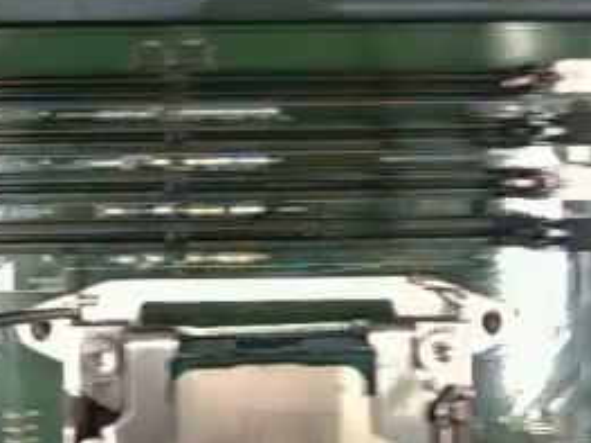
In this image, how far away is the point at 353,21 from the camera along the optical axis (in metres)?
0.19

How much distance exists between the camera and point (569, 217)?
18.3 cm

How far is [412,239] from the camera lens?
0.630 ft

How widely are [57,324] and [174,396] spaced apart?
2.9 centimetres

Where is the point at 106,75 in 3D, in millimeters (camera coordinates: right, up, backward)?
(-40, 31, -183)

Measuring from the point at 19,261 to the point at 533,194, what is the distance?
0.354 feet

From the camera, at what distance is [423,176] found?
19.1 centimetres

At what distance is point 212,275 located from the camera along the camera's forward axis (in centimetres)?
18.8

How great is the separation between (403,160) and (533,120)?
27 millimetres

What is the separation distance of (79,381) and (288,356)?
4.3 cm

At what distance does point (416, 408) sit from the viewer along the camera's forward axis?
0.621ft

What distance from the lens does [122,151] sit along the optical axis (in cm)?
18.4

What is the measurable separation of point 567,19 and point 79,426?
133mm

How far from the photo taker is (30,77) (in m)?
0.18

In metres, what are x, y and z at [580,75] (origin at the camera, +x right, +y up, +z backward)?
(0.055, 0.028, -0.178)

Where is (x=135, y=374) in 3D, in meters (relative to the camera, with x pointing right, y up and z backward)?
(-0.033, -0.031, -0.181)

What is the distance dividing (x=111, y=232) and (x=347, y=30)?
0.214ft

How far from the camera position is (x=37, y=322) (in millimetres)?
185
